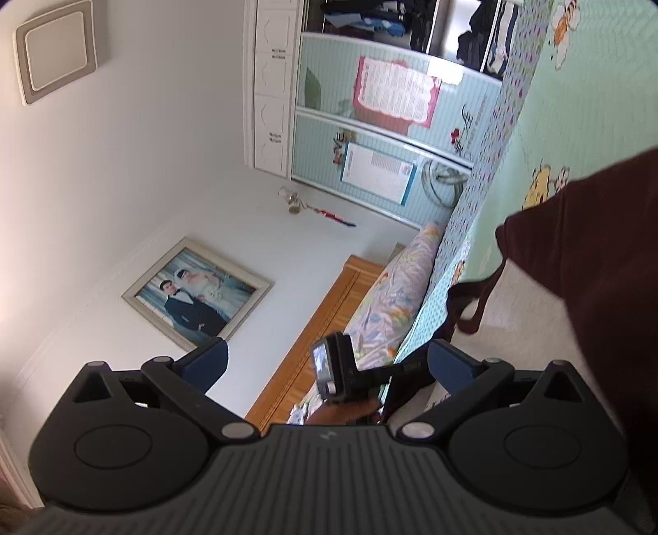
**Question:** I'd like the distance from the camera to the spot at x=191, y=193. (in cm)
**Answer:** 255 cm.

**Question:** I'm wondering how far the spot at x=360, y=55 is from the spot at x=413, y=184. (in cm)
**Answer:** 117 cm.

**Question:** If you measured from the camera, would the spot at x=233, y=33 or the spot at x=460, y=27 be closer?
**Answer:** The spot at x=460, y=27.

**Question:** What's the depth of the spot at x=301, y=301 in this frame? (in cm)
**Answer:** 210 cm.

